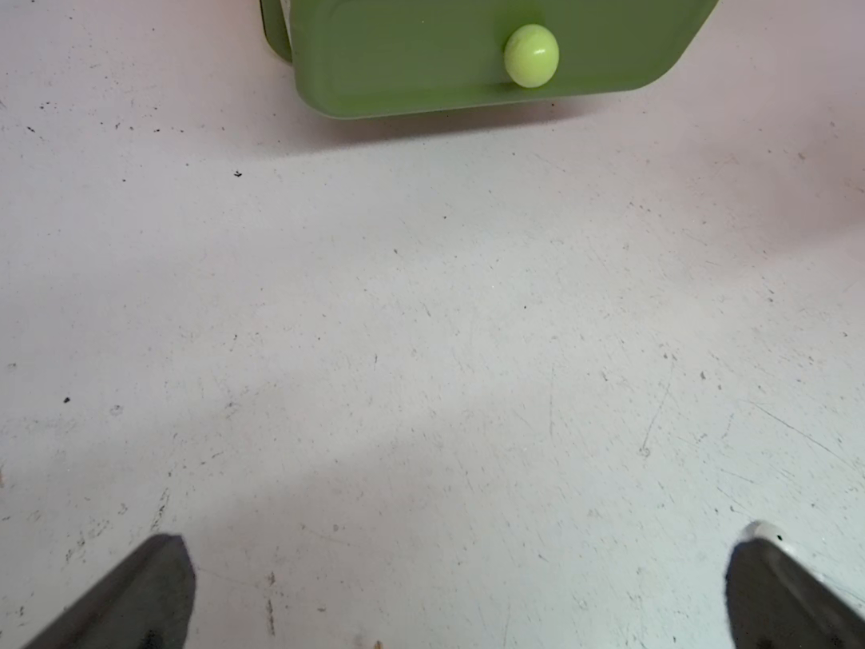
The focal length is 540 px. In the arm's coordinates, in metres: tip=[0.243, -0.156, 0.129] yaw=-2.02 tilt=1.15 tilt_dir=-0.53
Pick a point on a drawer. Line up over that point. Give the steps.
Drawer: at (397, 31)
Where the gripper would land: (409, 643)
Offset right in the image: about -0.027 m
Offset up in the image: about 0.176 m
Image right, in the arm's axes = (cos(yaw), sin(yaw)) = (cos(-2.02), sin(-2.02)) = (-0.434, -0.901)
Image up, in the arm's axes = (-sin(yaw), cos(yaw)) = (0.901, -0.434)
Move = offset right * image right + offset up * image up = -0.027 * (-0.434, -0.901) + 0.176 * (0.901, -0.434) = (0.170, -0.052) m
Goal = tip + move = (0.243, -0.156) + (0.170, -0.052) = (0.413, -0.208) m
Length of the move = sqrt(0.170^2 + (-0.052)^2) = 0.178 m
Lined up to begin with (within 0.02 m)? 0.178 >= 0.02, so no
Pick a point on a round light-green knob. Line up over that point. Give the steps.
Round light-green knob: at (529, 48)
Where the gripper would land: (409, 643)
Offset right in the image: about 0.028 m
Offset up in the image: about 0.187 m
Image right, in the arm's axes = (cos(yaw), sin(yaw)) = (cos(-2.02), sin(-2.02)) = (-0.434, -0.901)
Image up, in the arm's axes = (-sin(yaw), cos(yaw)) = (0.901, -0.434)
Move = offset right * image right + offset up * image up = 0.028 * (-0.434, -0.901) + 0.187 * (0.901, -0.434) = (0.156, -0.106) m
Goal = tip + move = (0.243, -0.156) + (0.156, -0.106) = (0.399, -0.262) m
Length of the move = sqrt(0.156^2 + (-0.106)^2) = 0.189 m
Lined up to begin with (within 0.02 m)? 0.189 >= 0.02, so no
